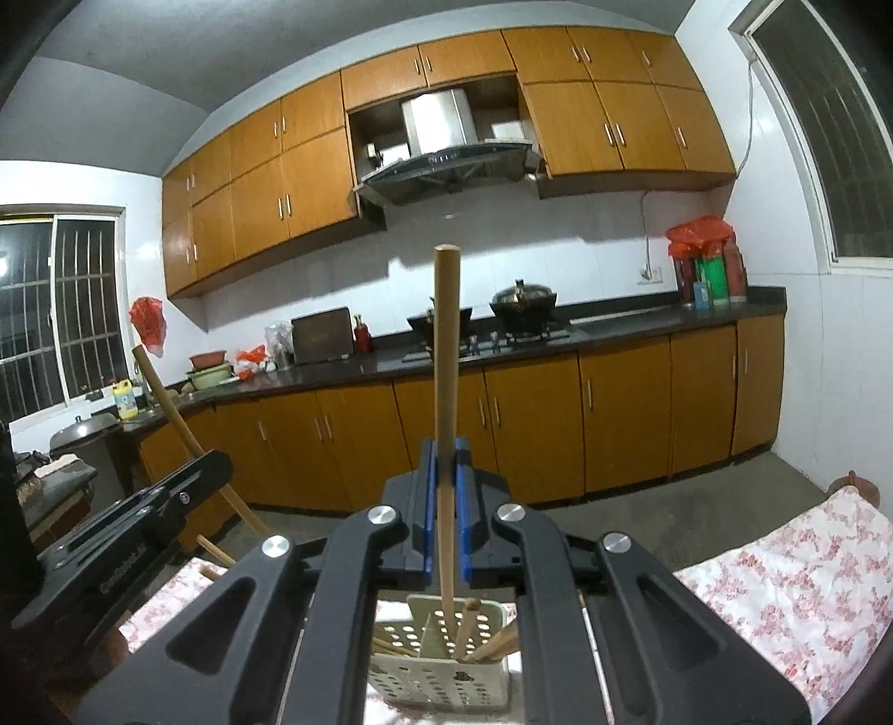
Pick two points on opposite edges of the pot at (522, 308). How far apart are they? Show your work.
Physical size ≈ 28.2 cm
Opposite edges: (492, 301), (552, 317)
Apparent size = sqrt((552 - 492)^2 + (317 - 301)^2) = 62 px
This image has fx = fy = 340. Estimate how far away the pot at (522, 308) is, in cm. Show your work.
Distance from the camera = focal length * physical size / apparent size = 340 * 28.2 / 62 = 154.6 cm
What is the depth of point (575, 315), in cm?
174.4
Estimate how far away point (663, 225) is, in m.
1.562
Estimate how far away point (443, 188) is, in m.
1.644
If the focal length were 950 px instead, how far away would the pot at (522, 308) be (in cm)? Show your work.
Distance from the camera = focal length * physical size / apparent size = 950 * 28.2 / 62 = 432.1 cm
